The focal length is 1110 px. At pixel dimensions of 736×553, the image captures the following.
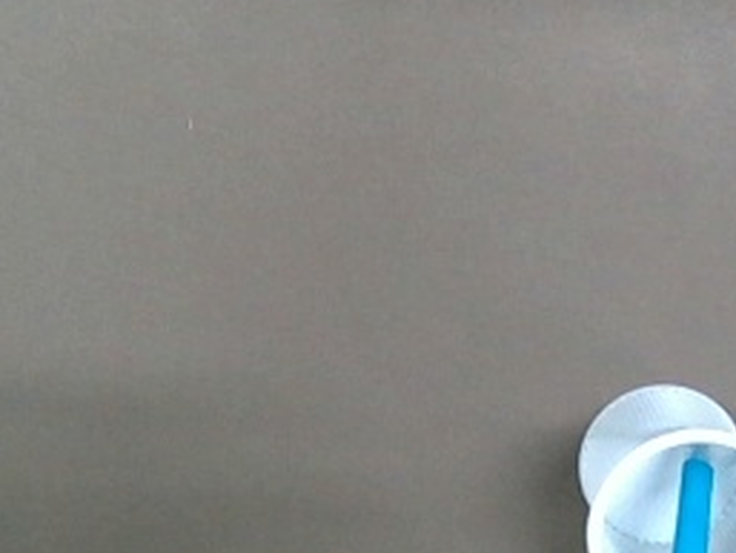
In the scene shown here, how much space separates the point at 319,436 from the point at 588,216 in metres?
0.17

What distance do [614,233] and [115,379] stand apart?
0.837 feet

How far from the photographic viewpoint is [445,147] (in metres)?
0.53

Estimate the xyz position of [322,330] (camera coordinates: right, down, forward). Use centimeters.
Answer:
(-2.1, 2.6, 54.8)

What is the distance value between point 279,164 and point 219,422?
0.13m

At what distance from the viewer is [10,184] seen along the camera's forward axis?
551 mm

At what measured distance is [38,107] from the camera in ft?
1.78

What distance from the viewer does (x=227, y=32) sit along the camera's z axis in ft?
1.74

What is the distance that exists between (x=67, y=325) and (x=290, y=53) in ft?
0.57

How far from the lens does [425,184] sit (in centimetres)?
53.4

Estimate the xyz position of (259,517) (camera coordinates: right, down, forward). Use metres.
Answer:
(-0.054, 0.121, 0.564)

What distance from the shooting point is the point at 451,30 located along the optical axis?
1.713 ft

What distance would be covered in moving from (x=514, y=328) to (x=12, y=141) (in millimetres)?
258

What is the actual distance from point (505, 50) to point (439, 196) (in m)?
0.08

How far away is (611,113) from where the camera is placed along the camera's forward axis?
1.710 feet

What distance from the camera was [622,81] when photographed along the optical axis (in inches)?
20.43

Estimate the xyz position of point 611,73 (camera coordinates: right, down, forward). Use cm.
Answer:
(11.6, -9.7, 51.9)

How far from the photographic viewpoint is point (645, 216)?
527 mm
